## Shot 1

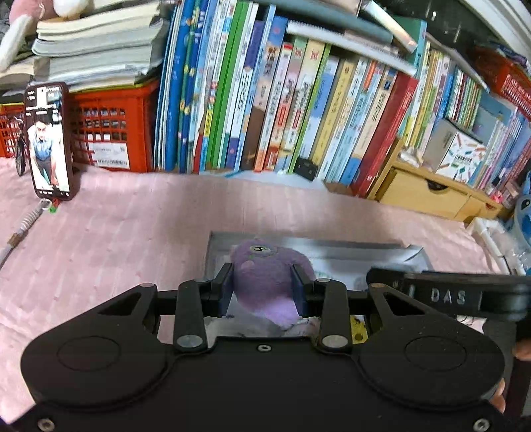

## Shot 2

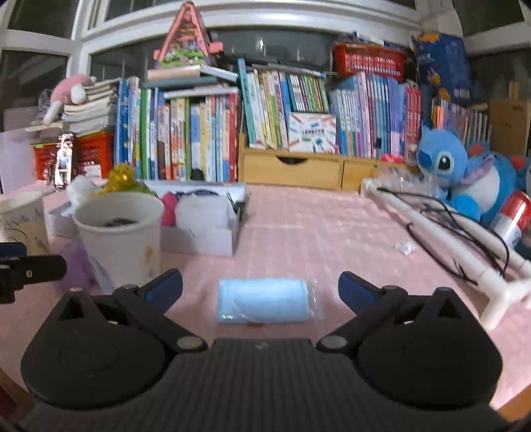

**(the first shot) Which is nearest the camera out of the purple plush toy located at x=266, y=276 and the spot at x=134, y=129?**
Of the purple plush toy located at x=266, y=276 and the spot at x=134, y=129, the lower depth value goes to the purple plush toy located at x=266, y=276.

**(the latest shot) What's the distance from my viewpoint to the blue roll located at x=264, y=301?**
The distance between the lens and the blue roll located at x=264, y=301 is 18.9 cm.

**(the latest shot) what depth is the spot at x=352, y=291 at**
The camera sees the spot at x=352, y=291 at a depth of 11.4 cm.

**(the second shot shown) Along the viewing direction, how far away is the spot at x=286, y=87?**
The photo places the spot at x=286, y=87 at a depth of 59.0 cm.

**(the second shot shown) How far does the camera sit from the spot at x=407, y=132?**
The spot at x=407, y=132 is at a depth of 56.8 cm.

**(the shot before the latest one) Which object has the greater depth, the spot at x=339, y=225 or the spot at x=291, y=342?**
In terms of distance to the camera, between the spot at x=339, y=225 and the spot at x=291, y=342 the larger belongs to the spot at x=339, y=225.

